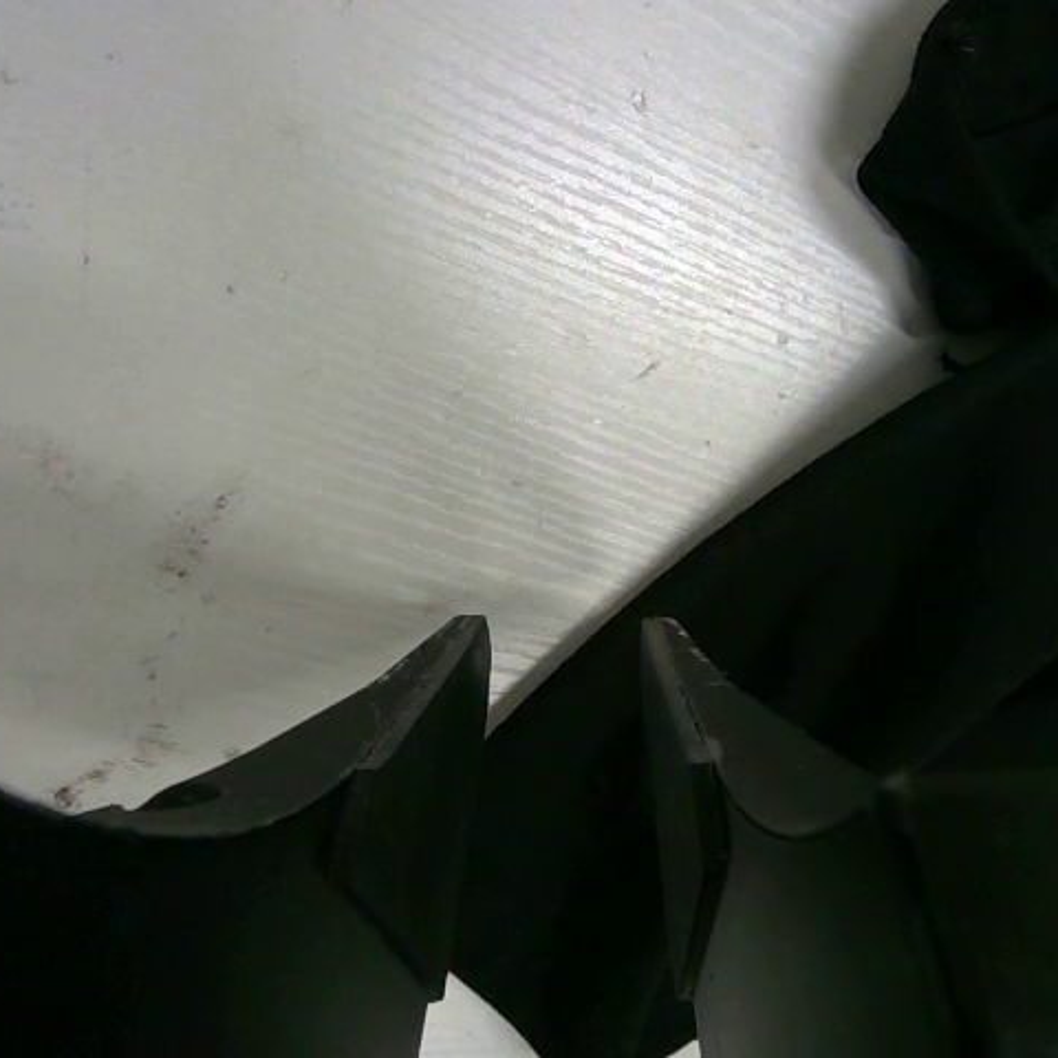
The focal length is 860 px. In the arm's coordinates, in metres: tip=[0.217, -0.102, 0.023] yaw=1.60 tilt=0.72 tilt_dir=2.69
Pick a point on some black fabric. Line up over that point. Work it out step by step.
Black fabric: at (1048, 567)
Going straight down, the gripper lands at: (532, 610)
Offset right in the picture ≈ 0.108 m
Offset up in the picture ≈ 0.002 m
Picture right, in the arm's axes = (cos(yaw), sin(yaw)) = (cos(1.60), sin(1.60)) = (-0.029, 1.000)
Picture up, in the arm's axes = (-sin(yaw), cos(yaw)) = (-1.000, -0.029)
Move = offset right * picture right + offset up * picture up = 0.108 * (-0.029, 1.000) + 0.002 * (-1.000, -0.029) = (-0.005, 0.108) m
New position = tip + move = (0.217, -0.102) + (-0.005, 0.108) = (0.212, 0.006) m
Distance to move = sqrt((-0.005)^2 + 0.108^2) = 0.108 m
Lined up before the move (within 0.02 m)? 0.108 >= 0.02, so no
